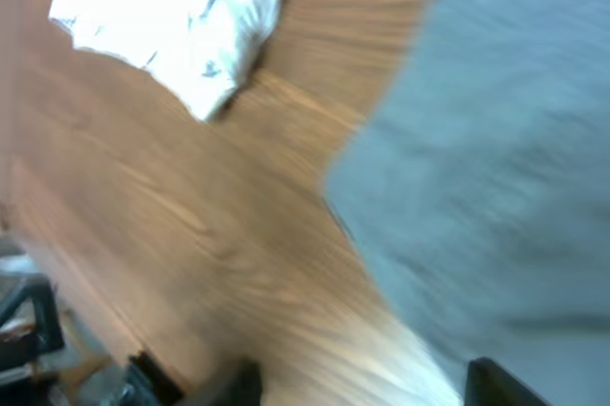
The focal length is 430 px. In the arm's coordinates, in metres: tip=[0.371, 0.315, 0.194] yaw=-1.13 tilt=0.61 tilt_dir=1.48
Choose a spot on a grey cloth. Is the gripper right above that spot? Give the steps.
Grey cloth: at (560, 188)
Spot straight below the gripper: (530, 241)
Gap right in the image ~ 0.014 m
Gap up in the image ~ 0.033 m
Image right, in the arm's axes = (cos(yaw), sin(yaw)) = (cos(-1.13), sin(-1.13)) = (0.427, -0.904)
Image up, in the arm's axes = (-sin(yaw), cos(yaw)) = (0.904, 0.427)
Move = gap right * image right + gap up * image up = 0.014 * (0.427, -0.904) + 0.033 * (0.904, 0.427) = (0.036, 0.001) m
Target = tip + move = (0.371, 0.315) + (0.036, 0.001) = (0.407, 0.316) m
Length of the move = sqrt(0.036**2 + 0.001**2) = 0.036 m
Lined up (within 0.02 m)? 0.036 >= 0.02, so no
